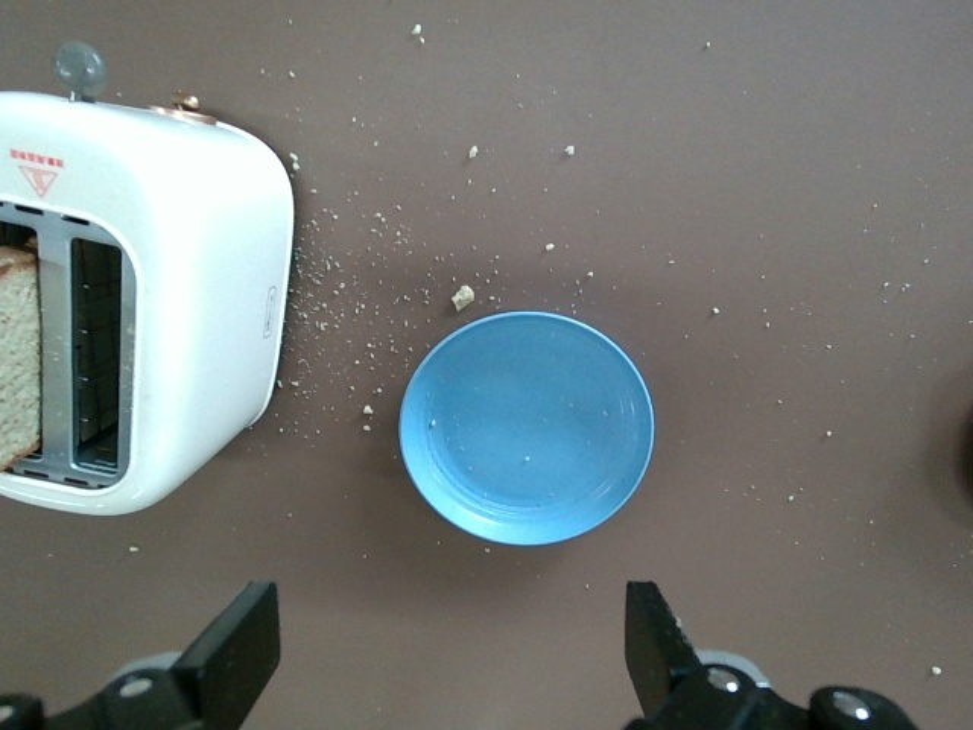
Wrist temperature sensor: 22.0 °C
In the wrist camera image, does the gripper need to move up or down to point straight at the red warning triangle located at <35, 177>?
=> Needs to go up.
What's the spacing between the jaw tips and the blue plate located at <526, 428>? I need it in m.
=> About 0.313m straight-line.
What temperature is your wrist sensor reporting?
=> My wrist sensor is reporting 22.0 °C.
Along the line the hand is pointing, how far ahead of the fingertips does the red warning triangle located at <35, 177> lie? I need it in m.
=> Approximately 0.119m.
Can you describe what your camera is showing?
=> My camera looks down on a brown, crumb-strewn surface where a white toaster holding bread sits to the left of a round blue plate, with my dark gripper fingers at the bottom.
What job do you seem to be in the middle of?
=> Probably handling bread with the toaster
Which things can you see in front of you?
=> I can see a white toaster, a slice of bread, a blue plate, lots of crumbs and my two gripper fingers on a brown surface.
